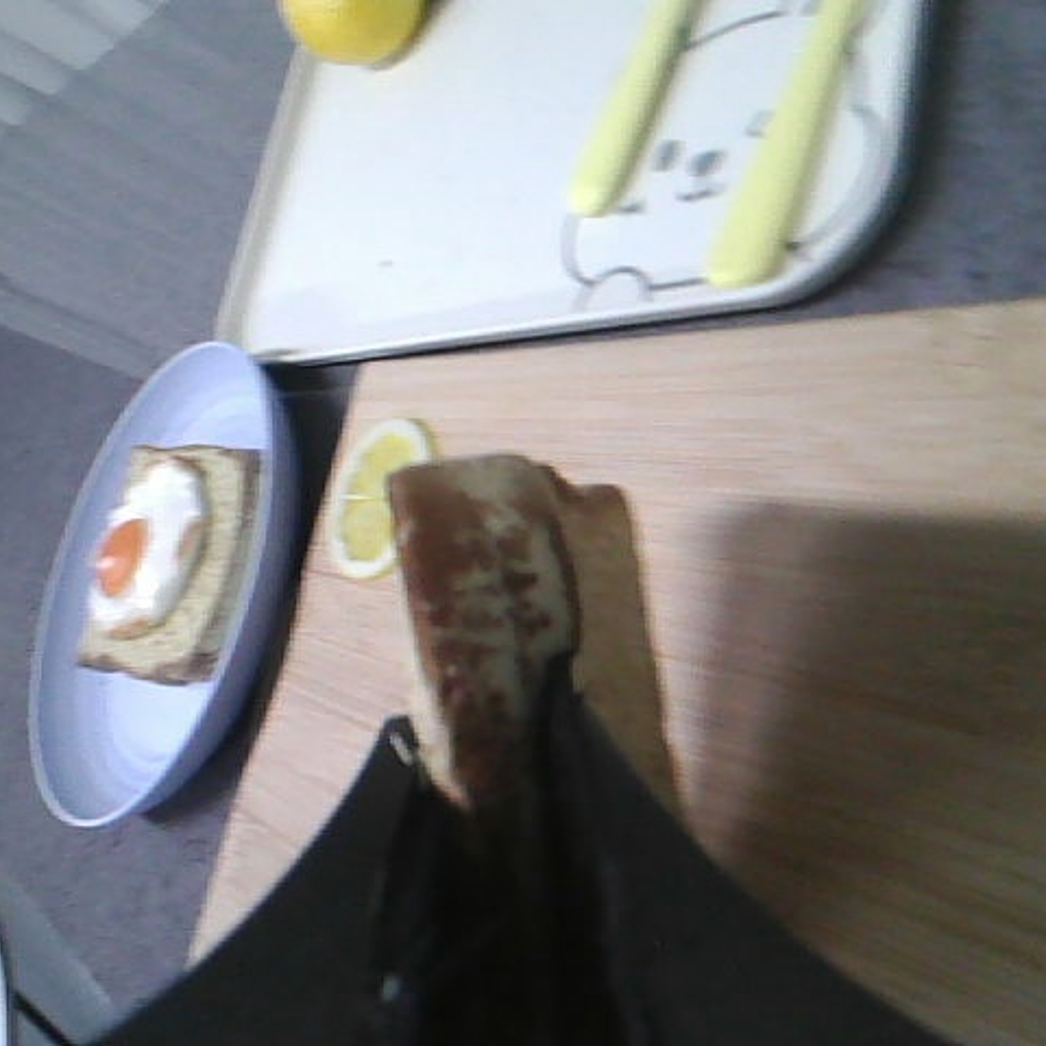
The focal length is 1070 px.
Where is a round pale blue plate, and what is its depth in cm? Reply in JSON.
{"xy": [118, 739], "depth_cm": 48.7}
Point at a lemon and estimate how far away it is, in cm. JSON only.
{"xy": [395, 445], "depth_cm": 37.0}
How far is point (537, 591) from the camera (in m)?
0.11
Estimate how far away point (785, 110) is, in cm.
30.1
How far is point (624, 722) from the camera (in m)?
0.14
